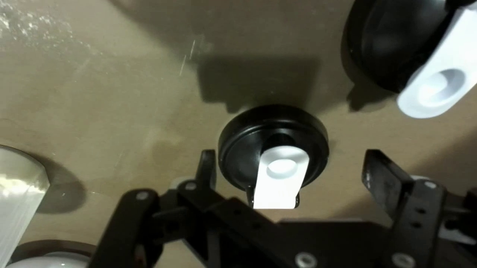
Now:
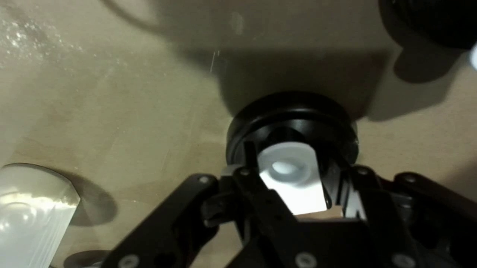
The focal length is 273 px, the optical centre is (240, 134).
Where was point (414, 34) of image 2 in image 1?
[364, 75]
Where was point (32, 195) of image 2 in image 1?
[7, 177]
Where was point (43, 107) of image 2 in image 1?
[35, 93]
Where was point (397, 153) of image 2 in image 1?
[343, 166]
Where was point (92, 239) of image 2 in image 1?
[51, 228]
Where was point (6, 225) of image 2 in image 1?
out of view
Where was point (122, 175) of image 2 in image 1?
[99, 165]
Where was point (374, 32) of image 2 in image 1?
[335, 69]
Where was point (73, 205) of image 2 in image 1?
[43, 191]
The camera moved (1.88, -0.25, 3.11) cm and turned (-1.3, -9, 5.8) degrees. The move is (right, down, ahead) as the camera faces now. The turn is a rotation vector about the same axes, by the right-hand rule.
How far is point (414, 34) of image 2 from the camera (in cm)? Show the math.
In image 1: (364, 75)
Lens distortion: small
Without the rotation = (364, 75) rotated by (1.3, 9, -5.8) degrees = (413, 47)
Disparity in y = 47 − 34 = 13 px
Pixels from centre = 47 − 134 = -87 px
Depth = (focal length × move down − pixels from centre × move ahead) ÷ disparity = (273 × (-0.25) − (-87) × 3.11) ÷ 13 = (-68.25 − (-270.57)) ÷ 13 = 202.32 ÷ 13 = 15.6 cm
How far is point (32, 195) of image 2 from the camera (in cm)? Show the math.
In image 1: (7, 177)
Lens distortion: small
Without the rotation = (7, 177) rotated by (1.3, 9, -5.8) degrees = (78, 185)
Disparity in x = 78 − 32 = 46 px
Pixels from centre = 78 − 240 = -162 px
Depth = (focal length × move right − pixels from centre × move ahead) ÷ disparity = (273 × 1.88 − (-162) × 3.11) ÷ 46 = (513.24 − (-503.82)) ÷ 46 = 1017.06 ÷ 46 = 22.1 cm
